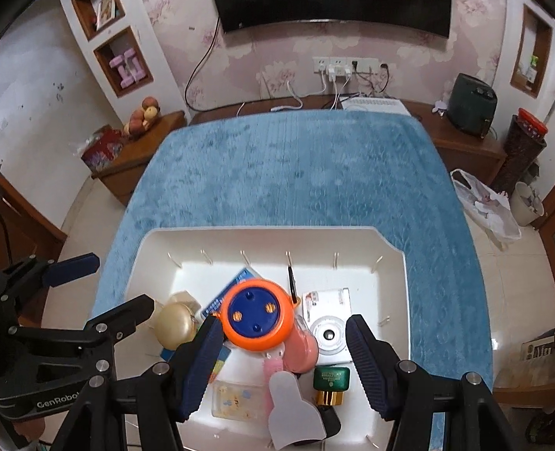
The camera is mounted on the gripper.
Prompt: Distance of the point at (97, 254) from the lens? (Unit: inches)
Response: 51.2 in.

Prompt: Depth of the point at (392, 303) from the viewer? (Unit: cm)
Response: 22.0 cm.

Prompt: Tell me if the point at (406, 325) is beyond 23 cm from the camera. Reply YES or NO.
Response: NO.

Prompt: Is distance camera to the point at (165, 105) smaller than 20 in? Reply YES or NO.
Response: NO.

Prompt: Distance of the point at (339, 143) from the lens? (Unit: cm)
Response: 44.3 cm.

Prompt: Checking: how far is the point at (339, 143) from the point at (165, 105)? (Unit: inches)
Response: 44.8 in.

